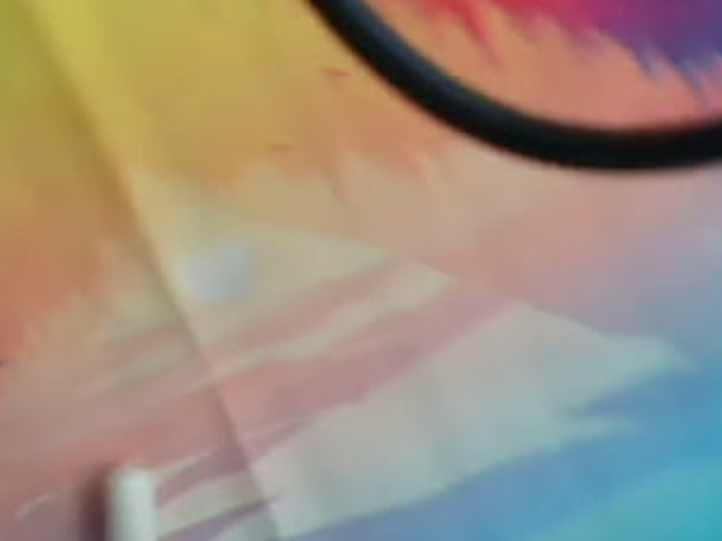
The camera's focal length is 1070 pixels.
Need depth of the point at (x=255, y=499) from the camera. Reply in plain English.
I'd say 317 millimetres.

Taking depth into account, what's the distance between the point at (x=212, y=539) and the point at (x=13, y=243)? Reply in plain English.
Around 105 millimetres, point to point.

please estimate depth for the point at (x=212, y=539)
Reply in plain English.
About 313 millimetres.

